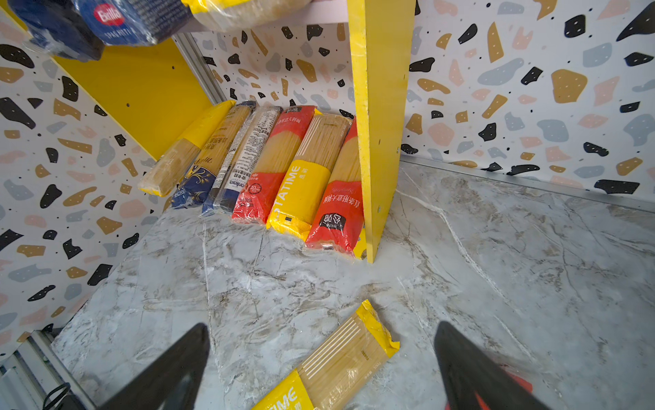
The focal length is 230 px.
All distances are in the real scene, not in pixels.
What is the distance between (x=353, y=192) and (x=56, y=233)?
0.69m

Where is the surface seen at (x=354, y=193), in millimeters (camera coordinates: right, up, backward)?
(47, 12, -343)

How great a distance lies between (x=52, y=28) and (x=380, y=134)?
301mm

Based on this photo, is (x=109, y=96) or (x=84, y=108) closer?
(x=109, y=96)

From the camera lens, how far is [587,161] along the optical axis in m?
0.45

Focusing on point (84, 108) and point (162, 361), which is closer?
point (162, 361)

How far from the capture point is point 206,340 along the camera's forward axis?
0.306 ft

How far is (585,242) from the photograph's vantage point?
0.41 meters

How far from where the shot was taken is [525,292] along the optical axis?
392 mm

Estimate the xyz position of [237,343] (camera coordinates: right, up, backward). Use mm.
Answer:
(-162, -251, -436)

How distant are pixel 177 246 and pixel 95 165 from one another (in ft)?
0.88

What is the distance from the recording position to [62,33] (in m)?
0.19

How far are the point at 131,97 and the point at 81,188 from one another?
278 mm

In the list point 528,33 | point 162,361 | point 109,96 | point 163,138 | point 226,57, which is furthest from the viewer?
point 226,57

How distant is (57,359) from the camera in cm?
48.8

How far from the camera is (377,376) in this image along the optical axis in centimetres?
37.0

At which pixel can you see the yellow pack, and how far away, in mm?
(340, 366), 364 mm

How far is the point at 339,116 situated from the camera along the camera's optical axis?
468 mm

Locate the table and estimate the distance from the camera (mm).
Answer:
(496, 265), 422 mm
